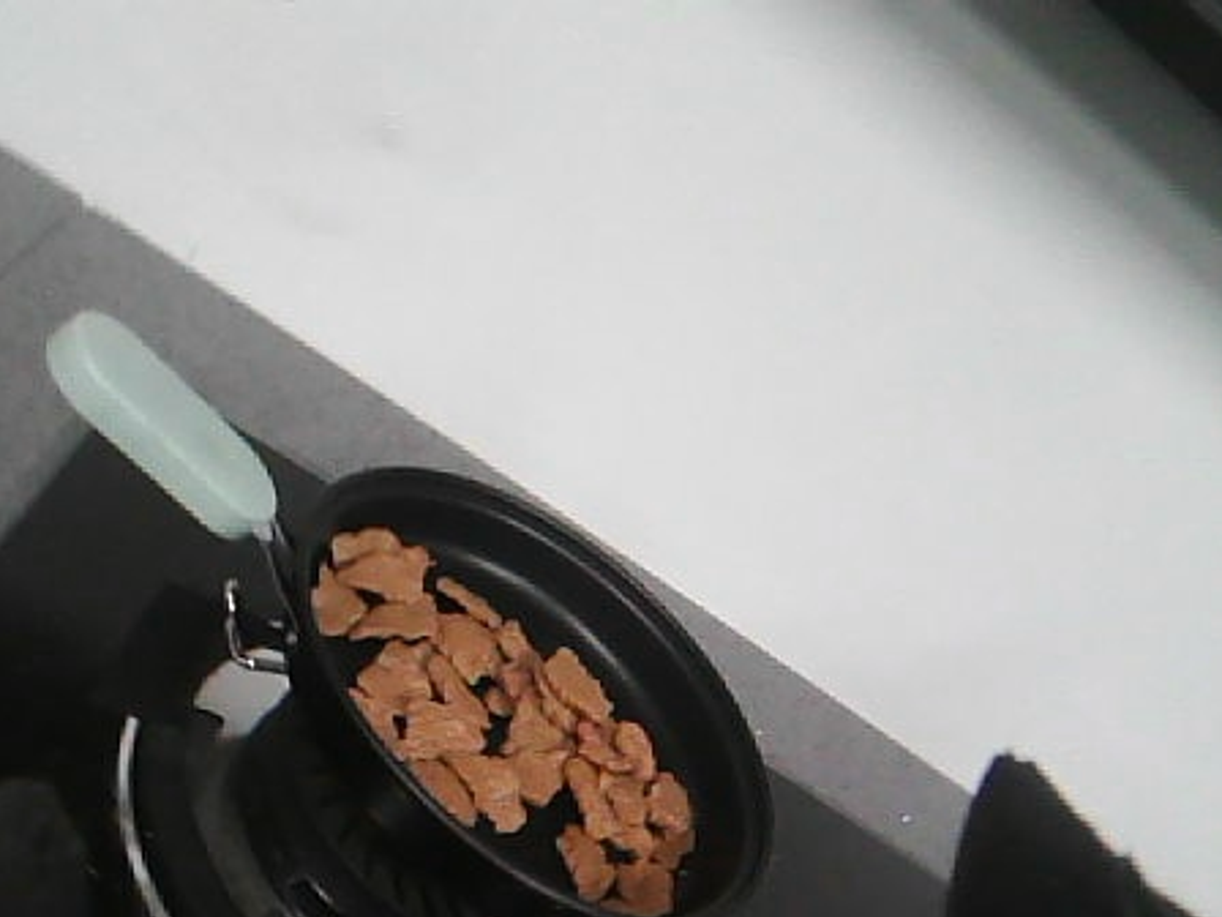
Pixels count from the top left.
Cropping steadily from the left border, which object starts losing pixels first: the pale handle or the meat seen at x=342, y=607?
A. the pale handle
B. the meat
A
If the pale handle should be pushed toward the meat, do the fingers go on its right or left side in the camera image?
A. right
B. left
B
A horizontal line sweeps up the photo from the bottom edge. Which of the pale handle or the meat does it touch first?
A. the pale handle
B. the meat
B
